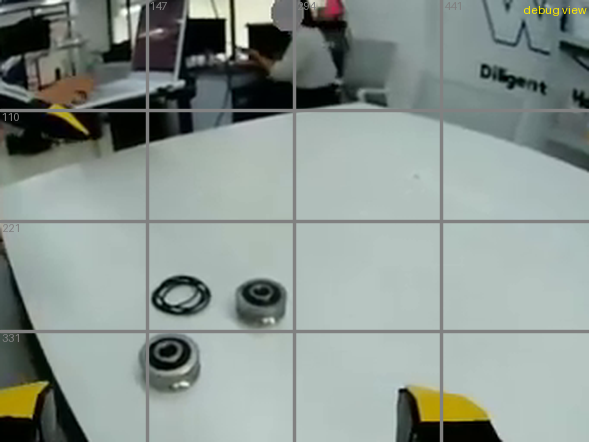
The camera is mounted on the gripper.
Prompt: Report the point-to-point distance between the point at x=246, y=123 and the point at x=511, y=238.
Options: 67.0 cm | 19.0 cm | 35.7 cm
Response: 67.0 cm

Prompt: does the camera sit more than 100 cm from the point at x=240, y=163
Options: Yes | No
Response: No

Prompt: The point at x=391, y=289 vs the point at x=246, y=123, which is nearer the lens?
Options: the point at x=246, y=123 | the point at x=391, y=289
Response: the point at x=391, y=289

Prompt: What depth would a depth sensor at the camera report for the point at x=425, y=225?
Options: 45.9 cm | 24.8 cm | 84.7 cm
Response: 45.9 cm

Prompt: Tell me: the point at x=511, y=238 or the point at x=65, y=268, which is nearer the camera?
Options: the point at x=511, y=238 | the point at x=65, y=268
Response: the point at x=65, y=268

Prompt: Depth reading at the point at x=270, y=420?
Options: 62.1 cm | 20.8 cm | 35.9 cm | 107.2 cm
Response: 20.8 cm

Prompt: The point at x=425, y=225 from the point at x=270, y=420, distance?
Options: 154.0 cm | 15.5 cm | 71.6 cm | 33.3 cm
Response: 33.3 cm

